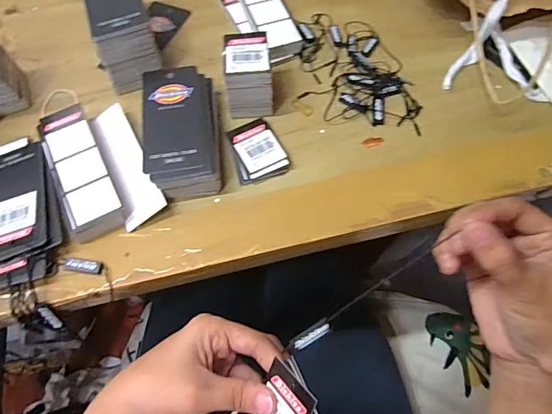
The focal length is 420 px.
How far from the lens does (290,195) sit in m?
0.349

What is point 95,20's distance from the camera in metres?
0.365

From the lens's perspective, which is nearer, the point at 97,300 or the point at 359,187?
the point at 97,300

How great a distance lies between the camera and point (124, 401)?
0.246m

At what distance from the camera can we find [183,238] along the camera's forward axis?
0.332 metres

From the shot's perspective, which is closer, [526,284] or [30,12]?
[526,284]

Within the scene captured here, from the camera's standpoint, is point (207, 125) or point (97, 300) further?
point (207, 125)

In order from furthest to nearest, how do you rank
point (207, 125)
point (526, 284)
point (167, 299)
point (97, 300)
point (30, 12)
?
1. point (167, 299)
2. point (30, 12)
3. point (207, 125)
4. point (97, 300)
5. point (526, 284)

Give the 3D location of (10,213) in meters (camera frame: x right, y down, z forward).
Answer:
(-0.207, 0.005, 0.327)

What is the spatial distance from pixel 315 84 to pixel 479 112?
0.494ft

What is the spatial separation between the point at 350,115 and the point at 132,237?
0.709ft

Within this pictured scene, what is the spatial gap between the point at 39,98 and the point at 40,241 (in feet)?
0.557

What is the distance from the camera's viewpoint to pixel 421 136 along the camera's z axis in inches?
14.63

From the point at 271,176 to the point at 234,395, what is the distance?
175mm

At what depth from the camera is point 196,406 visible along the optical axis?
0.239 m

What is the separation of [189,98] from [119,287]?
6.51 inches

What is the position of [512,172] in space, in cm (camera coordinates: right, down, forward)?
(19.8, -2.9, 35.5)

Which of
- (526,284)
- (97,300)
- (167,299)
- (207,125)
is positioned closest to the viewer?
(526,284)

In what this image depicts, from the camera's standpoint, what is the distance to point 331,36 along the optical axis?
427 mm

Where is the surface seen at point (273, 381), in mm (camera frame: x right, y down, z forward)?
(-2, 102, 249)

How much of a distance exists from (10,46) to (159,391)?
15.35 inches

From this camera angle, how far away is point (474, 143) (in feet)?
1.209

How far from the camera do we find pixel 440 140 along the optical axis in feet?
1.213
